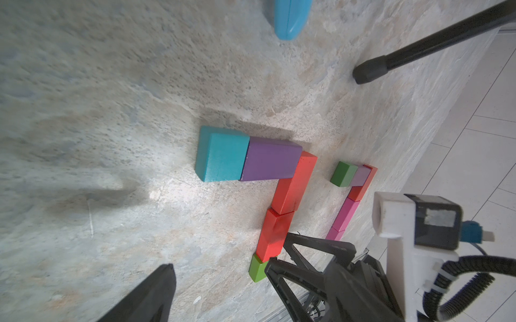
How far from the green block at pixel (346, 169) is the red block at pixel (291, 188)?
Estimated: 4.2 inches.
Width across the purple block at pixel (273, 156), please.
About 1.2 inches, judging by the image.
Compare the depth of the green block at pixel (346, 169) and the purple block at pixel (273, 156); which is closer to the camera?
Going with the purple block.
